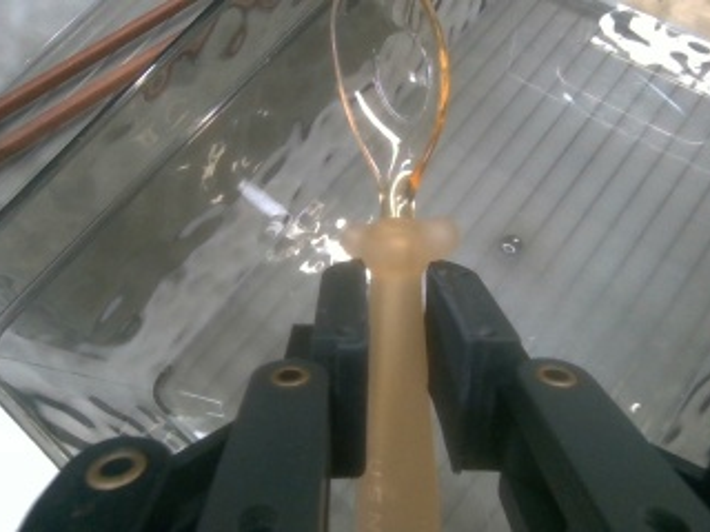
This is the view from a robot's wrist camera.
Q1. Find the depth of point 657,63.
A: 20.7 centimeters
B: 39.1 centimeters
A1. A

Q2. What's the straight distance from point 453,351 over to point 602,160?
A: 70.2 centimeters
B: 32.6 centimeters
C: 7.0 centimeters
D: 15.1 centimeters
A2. D

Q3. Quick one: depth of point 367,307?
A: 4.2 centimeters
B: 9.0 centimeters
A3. B

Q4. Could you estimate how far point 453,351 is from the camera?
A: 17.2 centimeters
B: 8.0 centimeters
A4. B

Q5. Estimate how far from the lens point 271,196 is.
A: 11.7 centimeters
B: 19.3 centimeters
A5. B

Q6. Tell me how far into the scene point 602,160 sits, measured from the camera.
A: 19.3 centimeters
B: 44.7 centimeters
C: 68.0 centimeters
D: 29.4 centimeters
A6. A

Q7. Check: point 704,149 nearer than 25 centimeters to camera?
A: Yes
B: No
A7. A

